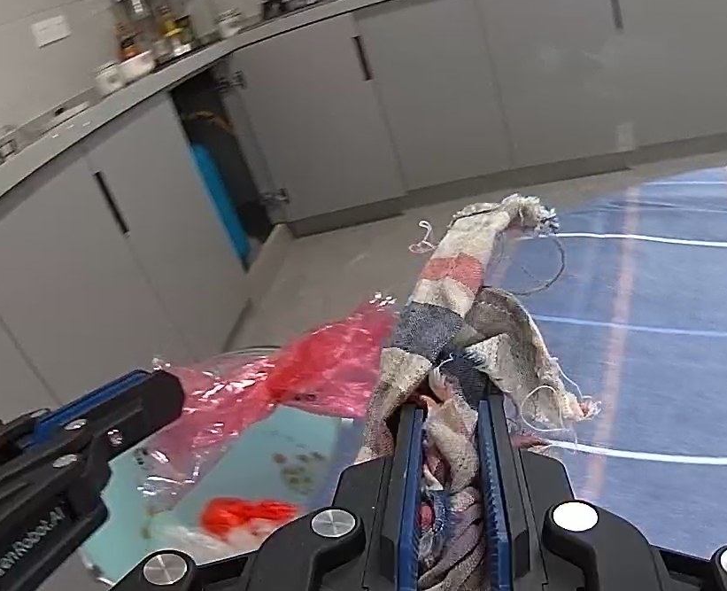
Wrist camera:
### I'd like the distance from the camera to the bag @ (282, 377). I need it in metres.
The bag @ (282, 377) sits 0.19m from the camera.

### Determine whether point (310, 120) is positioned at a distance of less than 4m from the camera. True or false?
True.

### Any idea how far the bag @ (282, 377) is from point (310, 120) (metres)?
The vector from the bag @ (282, 377) to point (310, 120) has a length of 1.71m.

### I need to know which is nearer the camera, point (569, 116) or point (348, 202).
When point (569, 116) and point (348, 202) are compared by distance to the camera, the closer is point (569, 116).

